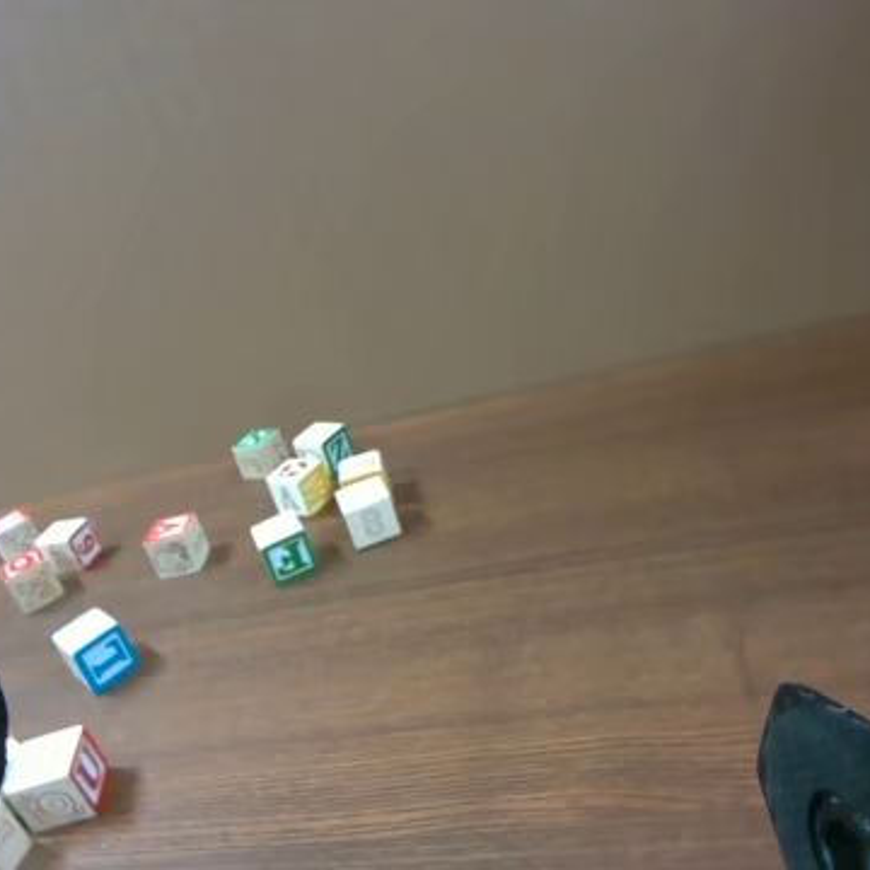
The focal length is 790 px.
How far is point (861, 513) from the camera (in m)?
0.377
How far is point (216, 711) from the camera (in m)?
0.389
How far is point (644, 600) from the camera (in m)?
0.370
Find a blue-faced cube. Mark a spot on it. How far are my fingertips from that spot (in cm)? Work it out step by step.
Where the fingertips would meet: pixel (382, 721), depth ≈ 9.5 cm
Blue-faced cube: pixel (97, 646), depth ≈ 42.6 cm
Forward = object depth - fingertip depth = 42.6 - 9.5 = 33.1 cm
Right of the fingertips ≈ -15.5 cm
Down from the fingertips ≈ 8.1 cm
Total distance = sqrt(forward^2 + right^2 + down^2) = sqrt(33.1^2 + (-15.5)^2 + 8.1^2) = 37.4 cm
